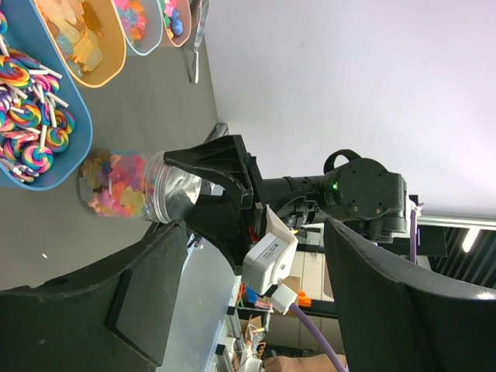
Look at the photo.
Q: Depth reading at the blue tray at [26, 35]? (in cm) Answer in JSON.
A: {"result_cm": 24.8}
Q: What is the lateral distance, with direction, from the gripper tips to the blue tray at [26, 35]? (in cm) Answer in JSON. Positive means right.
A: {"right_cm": -18.9}
